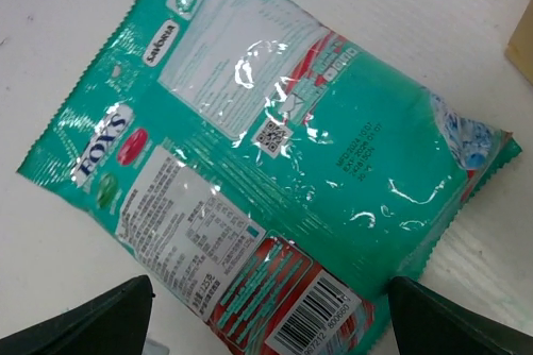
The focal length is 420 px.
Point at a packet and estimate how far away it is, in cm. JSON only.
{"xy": [272, 169], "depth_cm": 15.5}
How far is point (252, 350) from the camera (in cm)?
15.9
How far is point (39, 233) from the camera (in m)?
0.215
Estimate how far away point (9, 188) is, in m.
0.223
